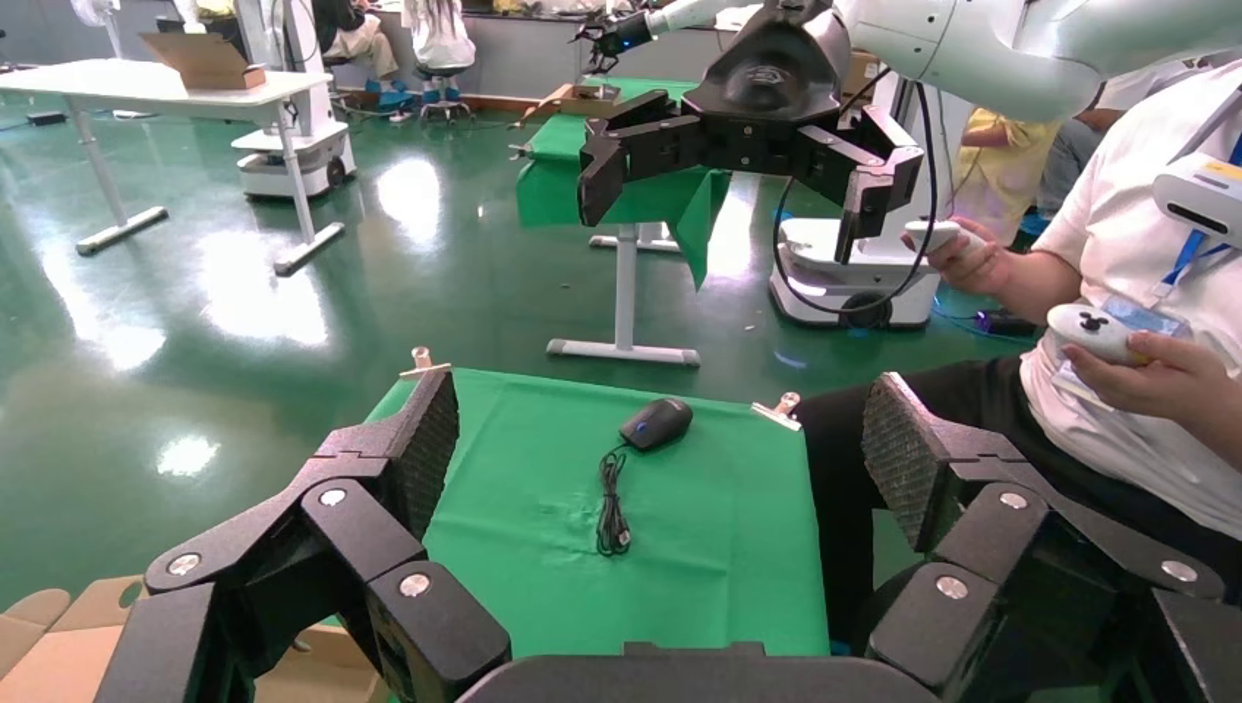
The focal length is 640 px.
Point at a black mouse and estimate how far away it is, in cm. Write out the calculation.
Pixel: (658, 425)
Opposite edges: (625, 440), (689, 407)
Size in the image = sqrt((689 - 625)^2 + (440 - 407)^2) = 72 px
Actual size: about 9.7 cm
Distance from the camera = focal length * actual size / size in the image = 640 * 9.7 / 72 = 86.2 cm
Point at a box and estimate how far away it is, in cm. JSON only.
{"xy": [213, 69], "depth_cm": 242.8}
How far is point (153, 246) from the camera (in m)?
2.774
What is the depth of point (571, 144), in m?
1.824
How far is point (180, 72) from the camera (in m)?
2.414
